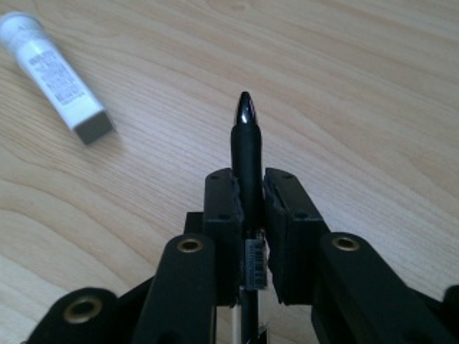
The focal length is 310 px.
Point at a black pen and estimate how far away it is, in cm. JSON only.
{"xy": [247, 144], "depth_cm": 9.6}
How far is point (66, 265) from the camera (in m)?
0.137
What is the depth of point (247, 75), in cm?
18.6
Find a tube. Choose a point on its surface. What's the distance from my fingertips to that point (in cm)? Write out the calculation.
Where the fingertips would meet: at (246, 189), depth ≈ 11.2 cm
Tube: at (53, 76), depth ≈ 15.9 cm
Ahead = object depth − fingertip depth = 15.9 − 11.2 = 4.7 cm
Right of the fingertips ≈ -9.5 cm
Down from the fingertips ≈ -5.5 cm
Distance = √(ahead² + right² + down²) = √(4.7² + (-9.5)² + (-5.5)²) = 11.9 cm
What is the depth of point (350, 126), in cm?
17.0
